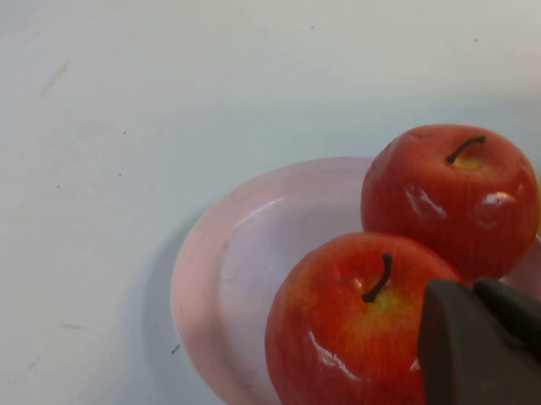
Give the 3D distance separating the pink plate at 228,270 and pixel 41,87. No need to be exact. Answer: I get 30 centimetres.
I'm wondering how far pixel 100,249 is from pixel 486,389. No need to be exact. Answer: Roughly 28 centimetres.
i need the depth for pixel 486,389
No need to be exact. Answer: Somewhere near 7 centimetres.
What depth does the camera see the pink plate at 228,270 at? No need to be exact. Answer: About 29 centimetres.
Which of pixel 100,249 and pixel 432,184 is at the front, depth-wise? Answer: Pixel 432,184 is closer to the camera.
